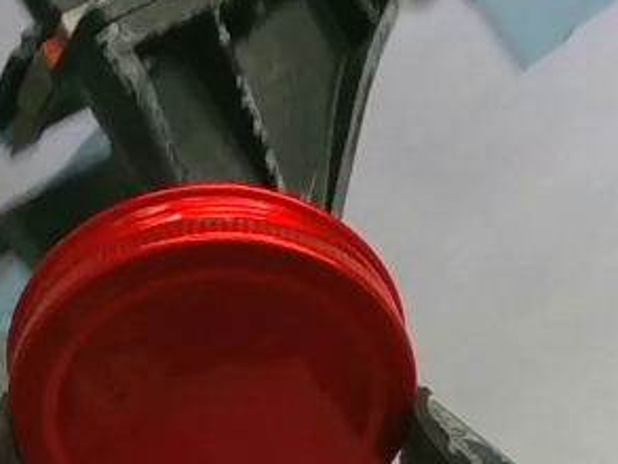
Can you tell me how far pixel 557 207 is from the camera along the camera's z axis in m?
0.810

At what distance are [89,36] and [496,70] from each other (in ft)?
2.401

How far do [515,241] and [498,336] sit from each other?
0.085m

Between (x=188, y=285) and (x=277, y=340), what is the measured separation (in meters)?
0.016

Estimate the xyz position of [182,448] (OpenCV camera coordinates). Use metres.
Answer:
(-0.019, 0.033, 0.136)

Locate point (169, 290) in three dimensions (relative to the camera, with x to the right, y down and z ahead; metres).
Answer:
(-0.019, 0.008, 0.124)

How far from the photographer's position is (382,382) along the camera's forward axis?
0.138m

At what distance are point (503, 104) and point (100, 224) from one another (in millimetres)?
763

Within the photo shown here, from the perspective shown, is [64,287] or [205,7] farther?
[205,7]

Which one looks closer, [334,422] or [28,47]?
[334,422]

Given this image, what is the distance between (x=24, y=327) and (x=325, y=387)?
45 millimetres

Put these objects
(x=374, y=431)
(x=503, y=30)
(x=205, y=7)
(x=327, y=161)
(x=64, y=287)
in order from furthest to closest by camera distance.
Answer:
1. (x=503, y=30)
2. (x=327, y=161)
3. (x=205, y=7)
4. (x=374, y=431)
5. (x=64, y=287)

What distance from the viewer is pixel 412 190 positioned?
886 mm

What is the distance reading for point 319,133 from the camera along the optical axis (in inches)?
7.91

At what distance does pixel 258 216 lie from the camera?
0.127m

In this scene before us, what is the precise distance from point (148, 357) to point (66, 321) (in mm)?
13

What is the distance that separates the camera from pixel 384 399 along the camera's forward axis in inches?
5.51

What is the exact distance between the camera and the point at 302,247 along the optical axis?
0.126 m

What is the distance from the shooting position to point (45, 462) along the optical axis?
0.131m

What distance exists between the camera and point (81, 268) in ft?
0.401

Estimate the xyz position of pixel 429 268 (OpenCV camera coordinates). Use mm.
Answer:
(110, 36, 862)

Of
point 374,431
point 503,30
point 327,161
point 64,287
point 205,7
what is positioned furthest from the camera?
point 503,30

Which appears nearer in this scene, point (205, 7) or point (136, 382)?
point (136, 382)
